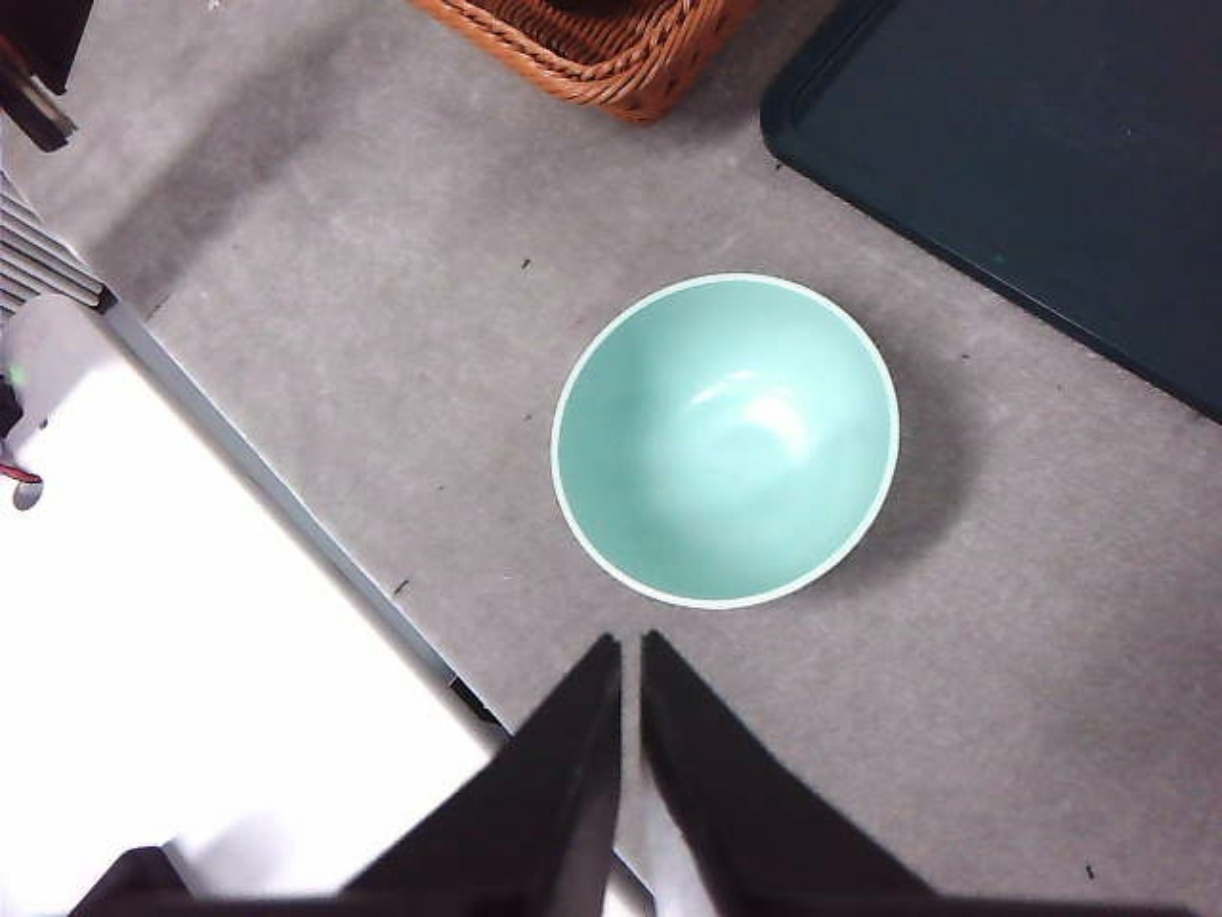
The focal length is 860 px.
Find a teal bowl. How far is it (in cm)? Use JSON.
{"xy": [728, 425], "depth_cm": 34.6}
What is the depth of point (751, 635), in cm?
32.6
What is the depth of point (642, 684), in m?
0.107
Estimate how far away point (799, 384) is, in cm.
32.7
